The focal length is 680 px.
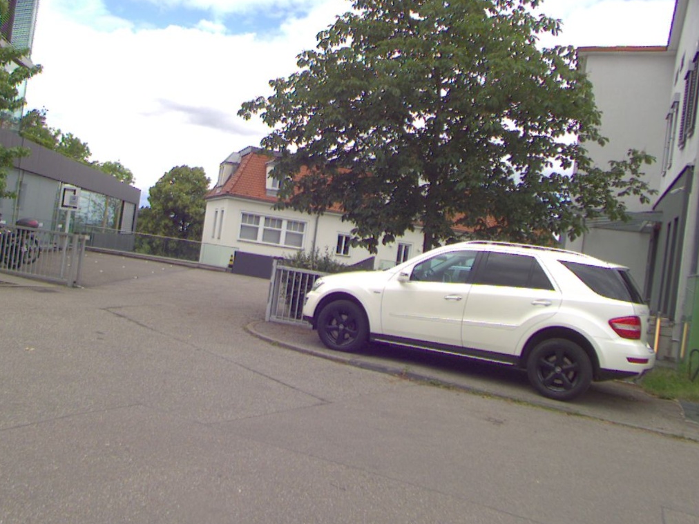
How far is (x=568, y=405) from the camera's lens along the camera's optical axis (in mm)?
8601

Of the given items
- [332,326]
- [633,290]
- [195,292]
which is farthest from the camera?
[195,292]

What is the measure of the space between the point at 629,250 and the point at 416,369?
17.4 metres

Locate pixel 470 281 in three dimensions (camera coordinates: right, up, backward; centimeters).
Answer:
(155, -23, -930)

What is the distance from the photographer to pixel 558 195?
13286 millimetres

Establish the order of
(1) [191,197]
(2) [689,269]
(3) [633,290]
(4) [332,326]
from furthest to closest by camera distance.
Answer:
(1) [191,197] → (2) [689,269] → (4) [332,326] → (3) [633,290]

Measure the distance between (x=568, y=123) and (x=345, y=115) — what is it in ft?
14.9

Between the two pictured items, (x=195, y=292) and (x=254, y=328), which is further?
(x=195, y=292)

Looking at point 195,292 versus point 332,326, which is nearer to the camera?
point 332,326

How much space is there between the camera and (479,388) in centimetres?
865

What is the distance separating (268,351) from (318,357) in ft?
2.25

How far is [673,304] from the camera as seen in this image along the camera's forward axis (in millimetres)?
15699

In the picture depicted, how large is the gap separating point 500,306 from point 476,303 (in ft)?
0.95

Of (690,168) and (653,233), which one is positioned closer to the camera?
(690,168)

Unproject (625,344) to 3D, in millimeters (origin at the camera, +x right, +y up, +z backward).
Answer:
(3198, -927, -8615)

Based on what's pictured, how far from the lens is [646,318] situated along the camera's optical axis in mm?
8755

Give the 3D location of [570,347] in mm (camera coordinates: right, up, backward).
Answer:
(2617, -980, -8728)

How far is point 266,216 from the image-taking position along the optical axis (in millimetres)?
39660

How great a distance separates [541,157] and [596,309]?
13.4 ft

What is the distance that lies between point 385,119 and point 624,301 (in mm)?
5833

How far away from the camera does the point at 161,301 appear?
14.1 meters

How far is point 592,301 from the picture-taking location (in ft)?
28.7

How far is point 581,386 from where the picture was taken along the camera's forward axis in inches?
339
